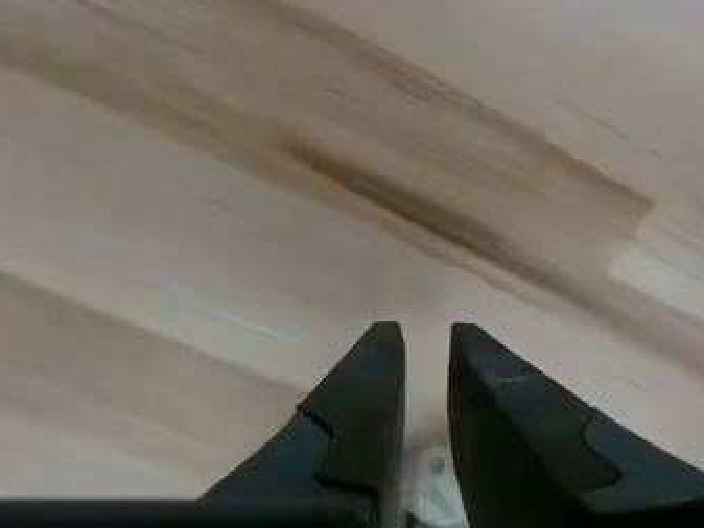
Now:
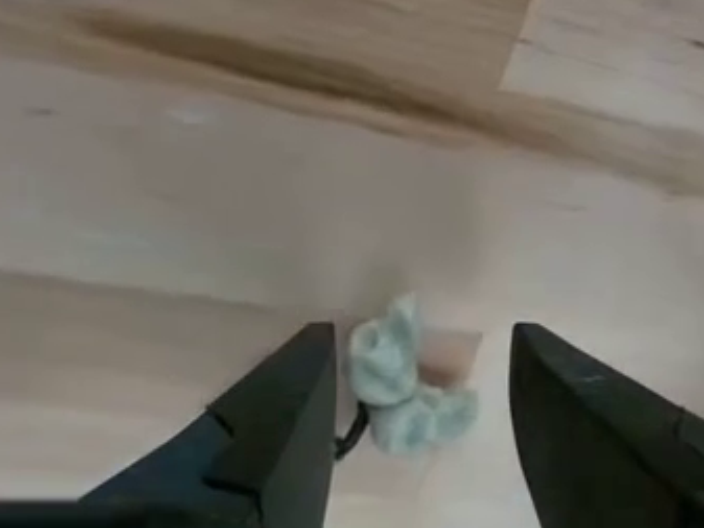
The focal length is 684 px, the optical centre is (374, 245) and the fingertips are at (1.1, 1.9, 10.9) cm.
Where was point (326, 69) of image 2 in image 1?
[466, 226]
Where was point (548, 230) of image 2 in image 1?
[608, 398]
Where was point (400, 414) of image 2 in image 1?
out of view
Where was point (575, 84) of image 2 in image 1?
[664, 283]
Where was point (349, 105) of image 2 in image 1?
[475, 257]
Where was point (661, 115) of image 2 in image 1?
out of view
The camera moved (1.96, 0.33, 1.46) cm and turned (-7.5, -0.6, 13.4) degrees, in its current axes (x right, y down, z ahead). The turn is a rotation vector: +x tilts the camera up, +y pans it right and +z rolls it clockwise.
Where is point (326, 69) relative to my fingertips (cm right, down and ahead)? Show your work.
Match in image 1: (466, 226)
Lens distortion: small
Corrected for the turn = (466, 226) rotated by (7.5, 0.6, -13.4) degrees = (457, 114)
Parallax in x = 457 - 326 = 131 px
Pixels from centre = 457 - 374 = 83 px
Depth = (focal length * move right - pixels from centre * move ahead) / parallax = (684 * 1.96 - 83 * 1.46) / 131 = (1340.64 - 121.18) / 131 = 1219.46 / 131 = 9.3 cm
Right of the camera = (x - centre x) * depth / focal length = (326 - 374) * 9.3 / 684 = -0.7 cm
Down from the camera = (y - centre y) * depth / focal length = (69 - 245) * 9.3 / 684 = -2.4 cm
From the fingertips = (right, down, depth) - fingertips = (-0.7, -2.4, 9.3) - (1.1, 1.9, 10.9) = (-1.8, -4.3, -1.6) cm
Between the fingers? no
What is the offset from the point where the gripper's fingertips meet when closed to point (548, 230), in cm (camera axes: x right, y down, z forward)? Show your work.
Match in image 1: (608, 398)
Lens distortion: small
Corrected for the turn = (608, 398) rotated by (7.5, 0.6, -13.4) degrees = (631, 249)
Parallax in x = 631 - 548 = 83 px
Pixels from centre = 631 - 374 = 257 px
Depth = (focal length * move right - pixels from centre * move ahead) / parallax = (684 * 1.96 - 257 * 1.46) / 83 = (1340.64 - 375.22) / 83 = 965.42 / 83 = 11.6 cm
Right of the camera = (x - centre x) * depth / focal length = (548 - 374) * 11.6 / 684 = 3.0 cm
Down from the camera = (y - centre y) * depth / focal length = (230 - 245) * 11.6 / 684 = -0.3 cm
From the fingertips = (right, down, depth) - fingertips = (3.0, -0.3, 11.6) - (1.1, 1.9, 10.9) = (1.9, -2.2, 0.7) cm
Between the fingers? maybe
